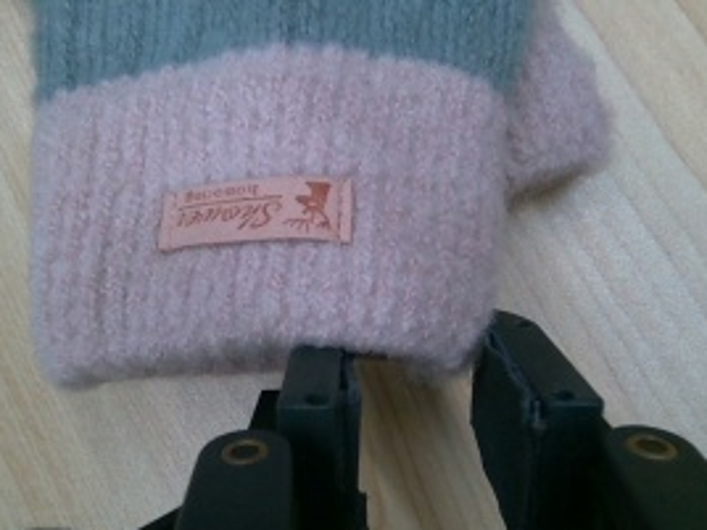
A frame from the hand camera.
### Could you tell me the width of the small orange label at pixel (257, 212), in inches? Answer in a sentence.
The small orange label at pixel (257, 212) is roughly 0.4in across.

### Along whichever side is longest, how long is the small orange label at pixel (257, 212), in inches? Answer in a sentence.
The estimate for the length of the small orange label at pixel (257, 212) is 1.4in.

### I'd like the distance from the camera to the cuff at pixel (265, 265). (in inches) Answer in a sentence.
The range from the camera to the cuff at pixel (265, 265) is 4.0in.

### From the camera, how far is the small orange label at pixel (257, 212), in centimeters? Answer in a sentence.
The small orange label at pixel (257, 212) sits 10.3cm from the camera.

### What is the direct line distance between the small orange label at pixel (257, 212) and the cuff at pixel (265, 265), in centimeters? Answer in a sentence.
A string stretched from the small orange label at pixel (257, 212) to the cuff at pixel (265, 265) would measure 1.0cm.

